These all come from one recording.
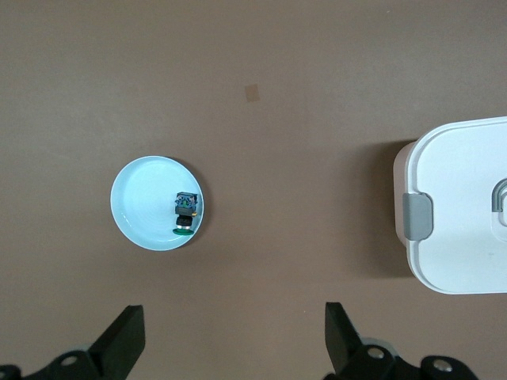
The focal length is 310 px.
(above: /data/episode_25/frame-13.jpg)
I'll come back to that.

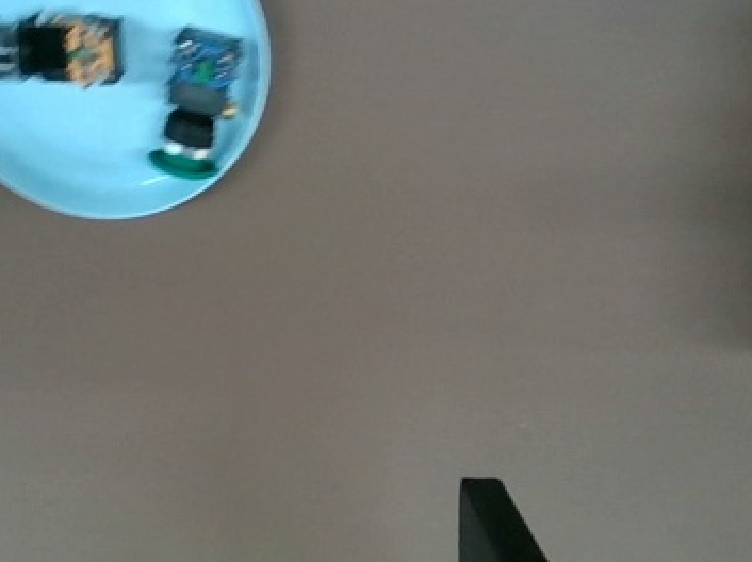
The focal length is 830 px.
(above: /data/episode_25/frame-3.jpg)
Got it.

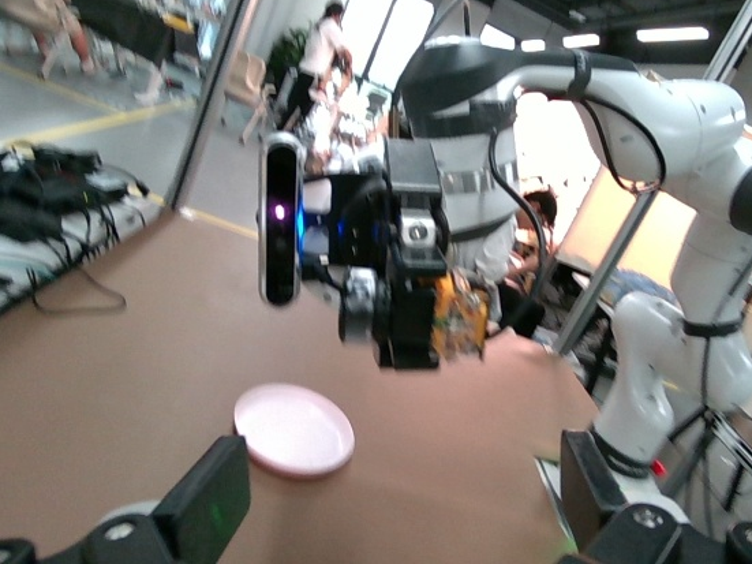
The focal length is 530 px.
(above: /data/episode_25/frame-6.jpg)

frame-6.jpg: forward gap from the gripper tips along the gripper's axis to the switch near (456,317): 19.7 cm.
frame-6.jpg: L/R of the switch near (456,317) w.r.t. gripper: Right.
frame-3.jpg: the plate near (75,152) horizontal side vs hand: Left.
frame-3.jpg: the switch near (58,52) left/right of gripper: Left.
